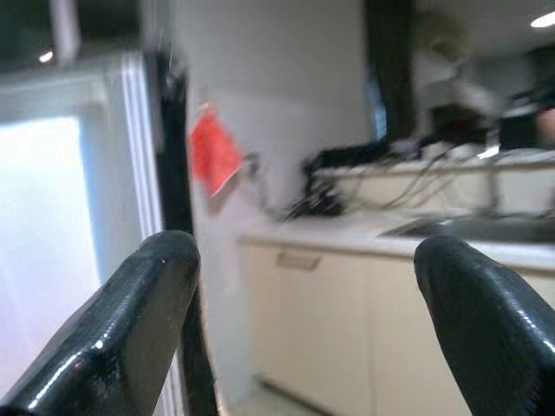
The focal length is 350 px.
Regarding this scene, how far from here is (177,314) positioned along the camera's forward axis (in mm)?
83

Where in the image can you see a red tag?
(212, 148)

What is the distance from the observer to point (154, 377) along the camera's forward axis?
0.071m

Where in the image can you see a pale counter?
[363,230]

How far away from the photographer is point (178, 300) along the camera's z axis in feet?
0.269

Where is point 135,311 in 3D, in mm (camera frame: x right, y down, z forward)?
(-26, 19, 64)

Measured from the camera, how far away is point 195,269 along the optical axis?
3.79 inches

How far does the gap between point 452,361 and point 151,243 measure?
0.261 feet

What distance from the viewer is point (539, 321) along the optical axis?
0.061 meters

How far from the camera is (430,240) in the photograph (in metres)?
0.098

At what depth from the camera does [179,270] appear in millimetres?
80

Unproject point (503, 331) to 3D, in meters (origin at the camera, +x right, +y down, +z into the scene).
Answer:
(0.041, 0.023, 0.065)

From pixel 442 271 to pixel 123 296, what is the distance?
0.074 metres

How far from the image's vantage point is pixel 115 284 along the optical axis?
0.082 m
